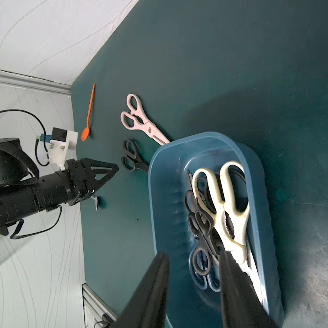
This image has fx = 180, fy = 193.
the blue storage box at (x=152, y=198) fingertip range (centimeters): 18.9
